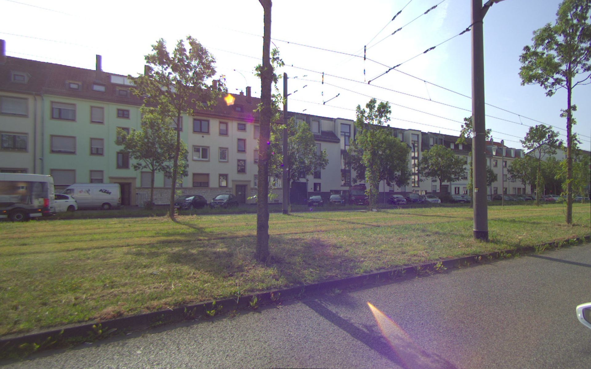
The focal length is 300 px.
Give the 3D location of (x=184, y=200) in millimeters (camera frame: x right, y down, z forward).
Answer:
(-9215, 1091, 24712)

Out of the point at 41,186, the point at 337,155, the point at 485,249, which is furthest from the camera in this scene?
the point at 337,155

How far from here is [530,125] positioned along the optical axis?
35157 mm

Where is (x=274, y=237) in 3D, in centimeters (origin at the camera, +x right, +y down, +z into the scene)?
(-62, 129, 797)

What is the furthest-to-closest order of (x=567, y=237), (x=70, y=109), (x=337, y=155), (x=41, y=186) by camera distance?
(x=337, y=155)
(x=70, y=109)
(x=41, y=186)
(x=567, y=237)

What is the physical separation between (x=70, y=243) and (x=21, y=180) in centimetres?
1261

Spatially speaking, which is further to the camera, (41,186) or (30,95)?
(30,95)

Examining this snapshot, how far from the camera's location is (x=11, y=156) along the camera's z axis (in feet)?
89.8

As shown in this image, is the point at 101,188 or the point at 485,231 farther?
the point at 101,188

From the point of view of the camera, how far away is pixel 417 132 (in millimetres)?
55993

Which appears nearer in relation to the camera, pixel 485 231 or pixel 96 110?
pixel 485 231

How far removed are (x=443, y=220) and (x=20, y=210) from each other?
2086cm

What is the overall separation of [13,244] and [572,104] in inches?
735

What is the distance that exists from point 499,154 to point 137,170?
74757mm

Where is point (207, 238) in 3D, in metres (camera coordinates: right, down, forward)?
(-2.37, 1.29, 7.91)

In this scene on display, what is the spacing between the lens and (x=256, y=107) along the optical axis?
5.31m

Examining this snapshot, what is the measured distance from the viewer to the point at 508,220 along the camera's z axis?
13.0 metres

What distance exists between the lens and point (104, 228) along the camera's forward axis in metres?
10.1

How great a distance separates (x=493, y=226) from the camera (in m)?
10.3

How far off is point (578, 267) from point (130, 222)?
13.5 meters

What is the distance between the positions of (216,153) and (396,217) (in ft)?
90.5

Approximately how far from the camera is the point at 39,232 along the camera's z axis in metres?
9.23

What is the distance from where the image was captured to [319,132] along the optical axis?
45135 millimetres
